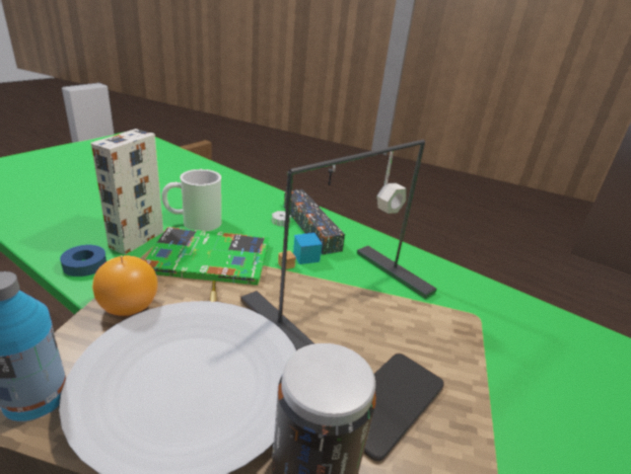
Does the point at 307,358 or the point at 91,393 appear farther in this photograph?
the point at 91,393

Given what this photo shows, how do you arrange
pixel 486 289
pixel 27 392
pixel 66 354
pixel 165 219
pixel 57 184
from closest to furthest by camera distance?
1. pixel 27 392
2. pixel 66 354
3. pixel 486 289
4. pixel 165 219
5. pixel 57 184

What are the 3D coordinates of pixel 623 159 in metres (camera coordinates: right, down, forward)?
(1.423, -0.357, 2.037)

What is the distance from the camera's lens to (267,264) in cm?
76.6

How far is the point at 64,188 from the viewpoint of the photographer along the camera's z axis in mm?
938

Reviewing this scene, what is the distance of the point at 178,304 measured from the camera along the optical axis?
62.0 cm

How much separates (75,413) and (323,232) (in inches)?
18.59

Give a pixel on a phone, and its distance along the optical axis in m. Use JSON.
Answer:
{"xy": [398, 402], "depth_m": 0.526}

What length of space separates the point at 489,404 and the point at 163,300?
1.540 ft

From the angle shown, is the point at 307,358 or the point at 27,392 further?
the point at 27,392

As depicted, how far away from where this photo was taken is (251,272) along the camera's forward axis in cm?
71.5

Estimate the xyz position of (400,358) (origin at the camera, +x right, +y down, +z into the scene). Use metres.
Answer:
(0.114, 0.162, 0.588)

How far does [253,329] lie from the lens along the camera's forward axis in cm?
60.1

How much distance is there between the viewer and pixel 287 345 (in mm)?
573

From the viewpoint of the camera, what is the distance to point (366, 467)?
461 mm

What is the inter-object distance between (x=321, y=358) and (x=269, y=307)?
0.261 meters

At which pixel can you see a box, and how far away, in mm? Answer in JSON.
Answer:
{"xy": [315, 222], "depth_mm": 830}

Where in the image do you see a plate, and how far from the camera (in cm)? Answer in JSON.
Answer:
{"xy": [176, 391], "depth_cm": 51.5}

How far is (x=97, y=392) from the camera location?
495 mm

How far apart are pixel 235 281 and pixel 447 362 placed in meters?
0.341
